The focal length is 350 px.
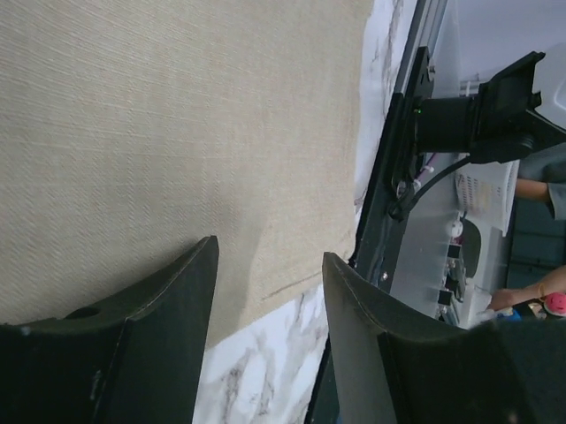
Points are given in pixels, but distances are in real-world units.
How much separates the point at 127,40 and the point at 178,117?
3.1cm

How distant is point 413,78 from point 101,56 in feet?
1.22

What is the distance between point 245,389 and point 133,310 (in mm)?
141

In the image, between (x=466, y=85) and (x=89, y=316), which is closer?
(x=89, y=316)

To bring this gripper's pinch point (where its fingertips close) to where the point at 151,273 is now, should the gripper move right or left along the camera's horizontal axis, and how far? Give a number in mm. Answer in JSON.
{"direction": "left", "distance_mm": 46}

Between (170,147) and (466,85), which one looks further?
(466,85)

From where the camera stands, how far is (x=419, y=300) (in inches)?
23.43

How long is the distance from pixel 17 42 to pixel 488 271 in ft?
8.20

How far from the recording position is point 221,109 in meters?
0.16

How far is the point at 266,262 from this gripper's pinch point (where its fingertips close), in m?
0.05

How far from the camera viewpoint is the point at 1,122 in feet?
0.30

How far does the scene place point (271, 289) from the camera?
203 mm

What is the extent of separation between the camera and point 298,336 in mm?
247

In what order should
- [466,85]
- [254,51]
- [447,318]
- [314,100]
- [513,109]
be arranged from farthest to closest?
[447,318]
[466,85]
[513,109]
[314,100]
[254,51]

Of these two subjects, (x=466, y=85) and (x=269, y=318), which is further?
(x=466, y=85)

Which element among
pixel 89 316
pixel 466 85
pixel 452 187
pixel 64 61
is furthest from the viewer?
pixel 452 187

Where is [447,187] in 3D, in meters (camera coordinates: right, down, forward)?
(0.328, -0.057, 0.695)

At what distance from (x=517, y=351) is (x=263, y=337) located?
191 millimetres

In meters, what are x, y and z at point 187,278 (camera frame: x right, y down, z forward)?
(-0.031, 0.020, 0.109)

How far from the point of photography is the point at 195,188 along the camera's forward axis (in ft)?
0.49

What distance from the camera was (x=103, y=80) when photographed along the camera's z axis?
0.11 meters

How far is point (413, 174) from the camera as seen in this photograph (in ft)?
1.35

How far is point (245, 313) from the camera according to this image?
0.19m

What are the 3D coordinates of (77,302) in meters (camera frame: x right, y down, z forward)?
(-0.069, 0.029, 0.114)

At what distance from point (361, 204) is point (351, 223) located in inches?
0.99

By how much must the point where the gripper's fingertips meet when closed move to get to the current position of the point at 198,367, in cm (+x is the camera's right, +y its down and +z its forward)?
(-2.2, 3.1, -3.6)

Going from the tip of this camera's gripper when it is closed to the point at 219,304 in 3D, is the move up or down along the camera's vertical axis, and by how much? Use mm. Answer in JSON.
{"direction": "down", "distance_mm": 24}
